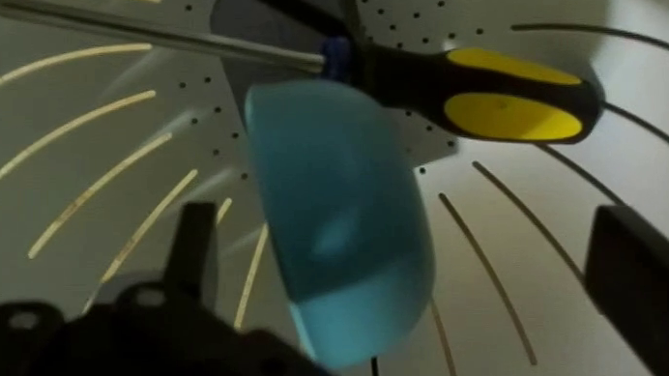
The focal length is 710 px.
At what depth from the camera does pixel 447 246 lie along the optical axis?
28.8 centimetres

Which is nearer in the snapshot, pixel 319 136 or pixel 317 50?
pixel 319 136

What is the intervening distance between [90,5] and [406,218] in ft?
0.47

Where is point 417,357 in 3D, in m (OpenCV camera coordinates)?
(0.029, 0.061, 0.263)

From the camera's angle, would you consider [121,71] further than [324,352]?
Yes

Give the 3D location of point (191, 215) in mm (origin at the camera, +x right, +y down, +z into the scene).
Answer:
(-30, 6, 146)

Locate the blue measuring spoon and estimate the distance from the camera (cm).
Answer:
(342,220), 13.9 cm

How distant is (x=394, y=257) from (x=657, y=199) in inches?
4.68

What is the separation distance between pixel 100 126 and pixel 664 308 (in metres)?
0.19

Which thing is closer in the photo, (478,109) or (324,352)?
(324,352)

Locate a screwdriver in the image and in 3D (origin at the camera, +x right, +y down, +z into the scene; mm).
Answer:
(507, 95), at (52, -28, 220)

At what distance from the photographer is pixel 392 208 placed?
0.470ft

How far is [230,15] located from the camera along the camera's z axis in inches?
8.78

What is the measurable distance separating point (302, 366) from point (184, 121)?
0.20 meters

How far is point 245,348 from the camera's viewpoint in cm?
9.5

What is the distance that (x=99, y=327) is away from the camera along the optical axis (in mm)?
113

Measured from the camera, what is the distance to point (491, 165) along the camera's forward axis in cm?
28.0

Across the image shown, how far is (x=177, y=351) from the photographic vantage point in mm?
99

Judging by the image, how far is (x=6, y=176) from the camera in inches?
8.41
